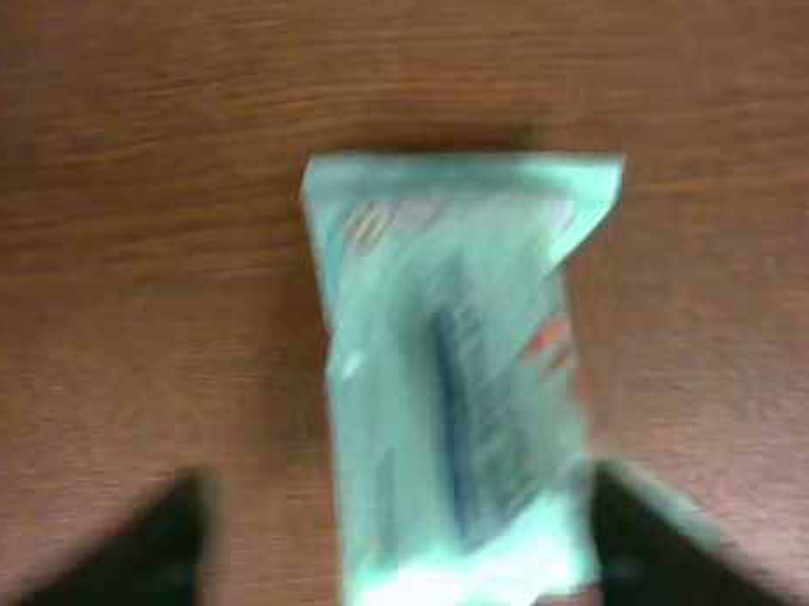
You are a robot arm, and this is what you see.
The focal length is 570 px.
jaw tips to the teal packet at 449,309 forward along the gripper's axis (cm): 3.7
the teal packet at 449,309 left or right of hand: right
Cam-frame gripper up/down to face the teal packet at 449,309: up
